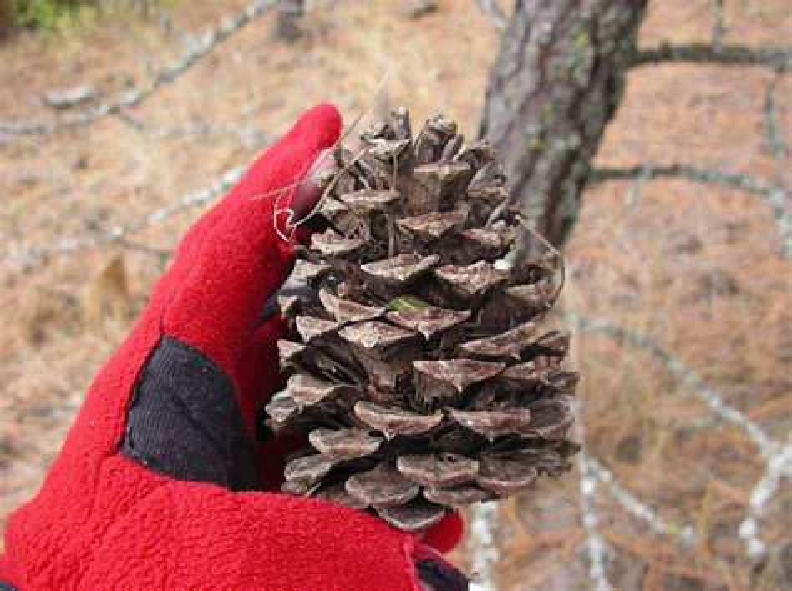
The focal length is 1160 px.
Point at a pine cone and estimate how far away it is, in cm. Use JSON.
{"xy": [420, 336], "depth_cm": 28.5}
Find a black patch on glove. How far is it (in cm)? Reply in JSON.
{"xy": [189, 421], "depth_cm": 30.1}
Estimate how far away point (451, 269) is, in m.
0.281
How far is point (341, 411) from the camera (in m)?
0.296
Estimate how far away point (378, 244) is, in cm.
28.9
